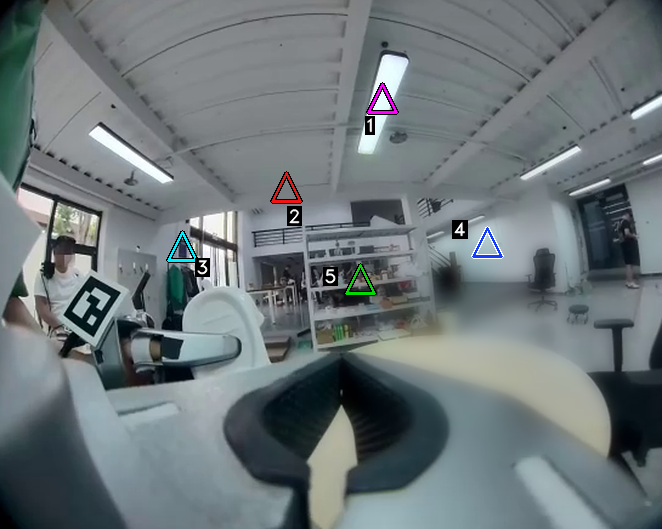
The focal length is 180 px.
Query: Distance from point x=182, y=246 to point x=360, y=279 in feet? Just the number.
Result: 14.5
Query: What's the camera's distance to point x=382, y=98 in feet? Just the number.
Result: 3.7
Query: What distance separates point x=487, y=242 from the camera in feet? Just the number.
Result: 14.5
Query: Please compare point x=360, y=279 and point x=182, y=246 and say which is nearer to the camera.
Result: point x=360, y=279
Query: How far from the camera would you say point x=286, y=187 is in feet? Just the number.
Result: 10.6
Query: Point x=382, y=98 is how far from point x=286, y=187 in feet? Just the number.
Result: 8.0
